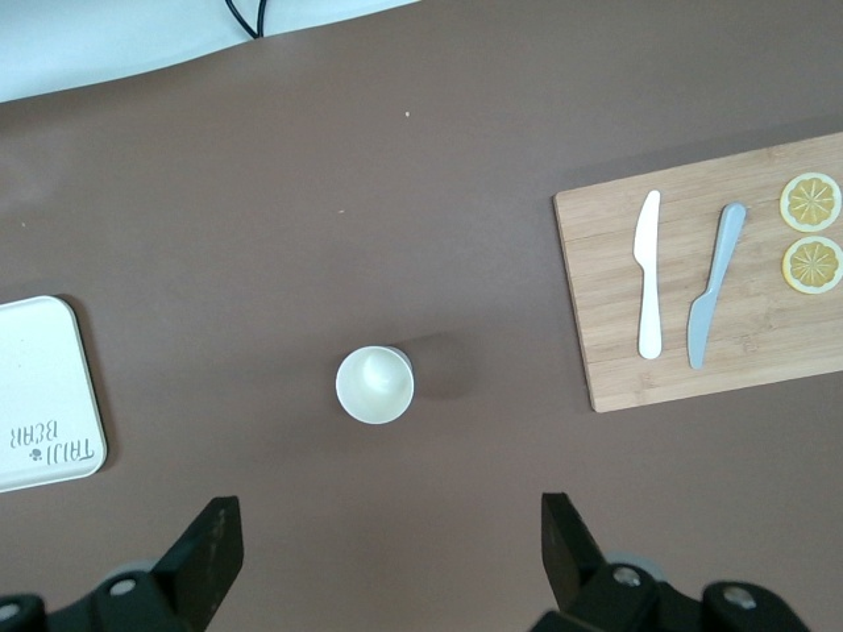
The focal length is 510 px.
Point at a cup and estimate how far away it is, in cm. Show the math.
Location: (376, 385)
Endpoints: (374, 346), (374, 423)
Size in the image = 423 - 346 = 77 px
Actual size ~ 8.3 cm
Depth = focal length * actual size / size in the image = 510 * 8.3 / 77 = 55.0 cm
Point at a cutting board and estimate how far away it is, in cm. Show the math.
Location: (773, 332)
Endpoints: (697, 163), (738, 387)
Size in the image = sqrt((738 - 697)**2 + (387 - 163)**2) = 228 px
Actual size ~ 23.7 cm
Depth = focal length * actual size / size in the image = 510 * 23.7 / 228 = 53.0 cm
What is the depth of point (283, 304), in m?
0.580
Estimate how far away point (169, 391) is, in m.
0.599
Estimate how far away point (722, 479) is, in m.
0.550
